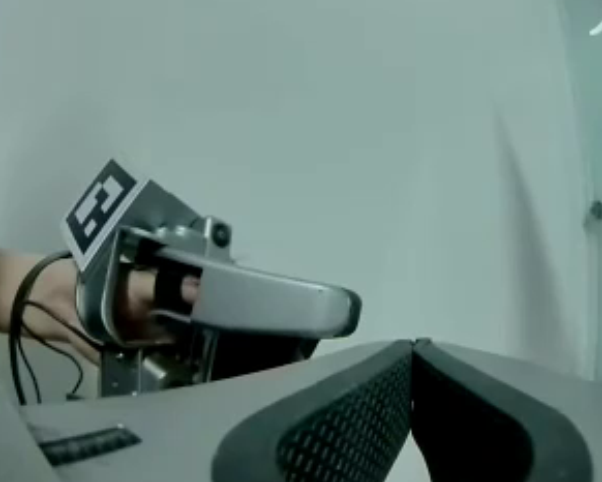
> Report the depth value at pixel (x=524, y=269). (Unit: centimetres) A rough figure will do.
Somewhere near 82cm.
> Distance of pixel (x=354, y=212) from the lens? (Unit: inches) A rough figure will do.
Close to 28in.
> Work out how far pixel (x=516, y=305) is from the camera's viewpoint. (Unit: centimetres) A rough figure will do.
Depth: 82cm.
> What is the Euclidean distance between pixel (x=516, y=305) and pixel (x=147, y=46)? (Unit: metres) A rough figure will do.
It's about 1.18m.
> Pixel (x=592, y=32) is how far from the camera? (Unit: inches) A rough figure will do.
Its depth is about 29in.
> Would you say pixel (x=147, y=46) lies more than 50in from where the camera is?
No.
